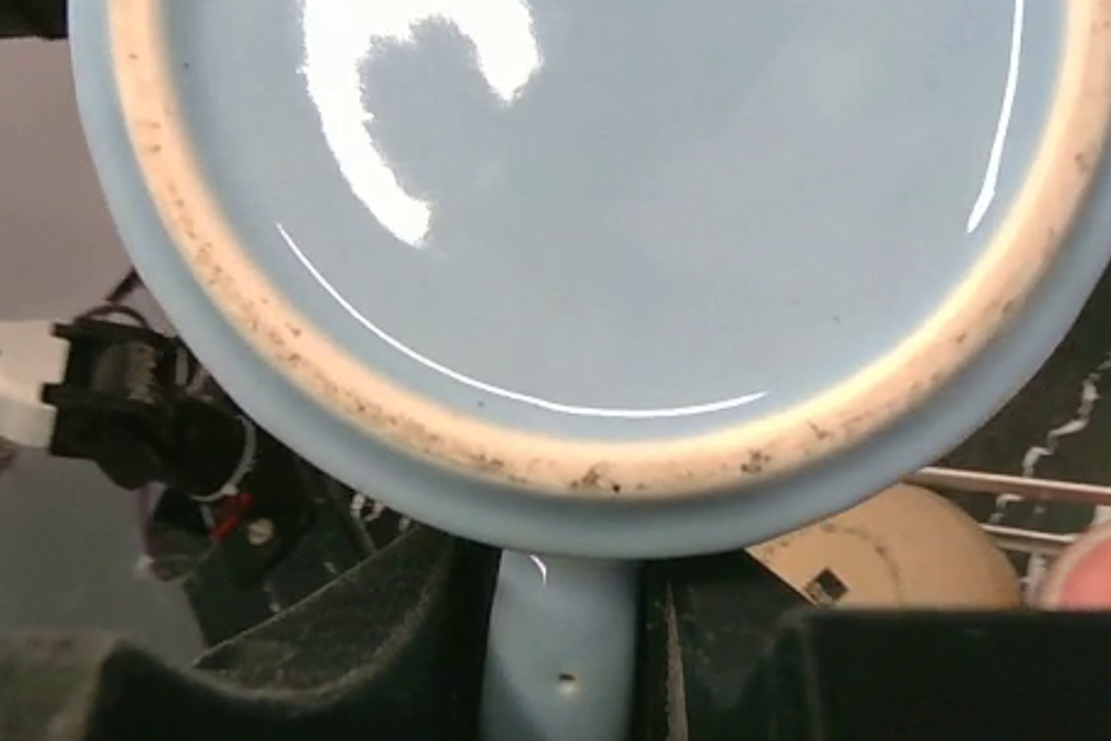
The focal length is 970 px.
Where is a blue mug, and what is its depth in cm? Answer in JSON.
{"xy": [620, 160], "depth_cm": 9.2}
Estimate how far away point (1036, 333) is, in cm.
9.0
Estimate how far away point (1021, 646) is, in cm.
3.7
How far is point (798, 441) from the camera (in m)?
0.087
